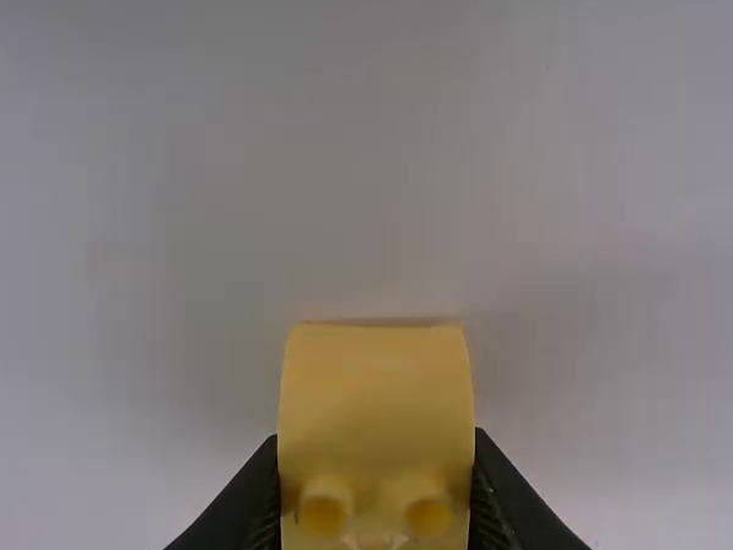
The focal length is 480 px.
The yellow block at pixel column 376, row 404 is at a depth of 7 cm.
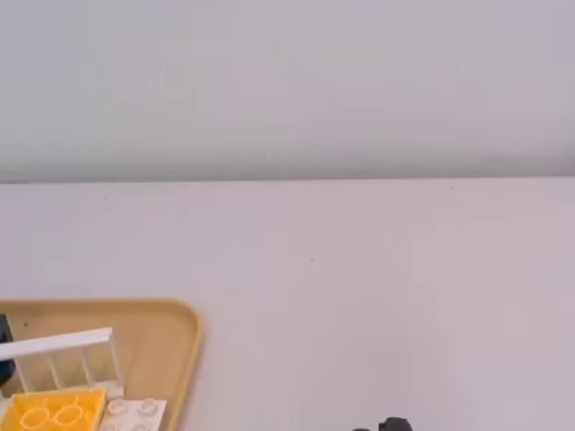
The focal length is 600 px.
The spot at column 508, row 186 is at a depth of 53 cm.
